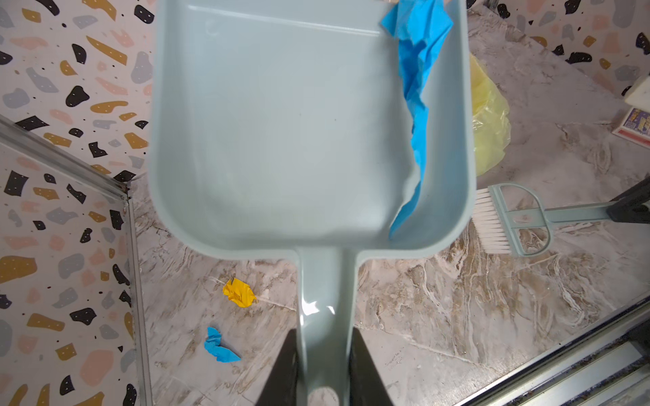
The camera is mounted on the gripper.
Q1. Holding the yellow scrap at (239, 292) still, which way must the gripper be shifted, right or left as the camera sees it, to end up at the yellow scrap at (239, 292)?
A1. left

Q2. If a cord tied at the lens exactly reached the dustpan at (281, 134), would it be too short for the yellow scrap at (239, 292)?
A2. yes

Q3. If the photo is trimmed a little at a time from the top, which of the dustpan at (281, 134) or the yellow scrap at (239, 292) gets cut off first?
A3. the dustpan

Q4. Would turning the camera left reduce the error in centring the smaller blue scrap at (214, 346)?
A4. yes

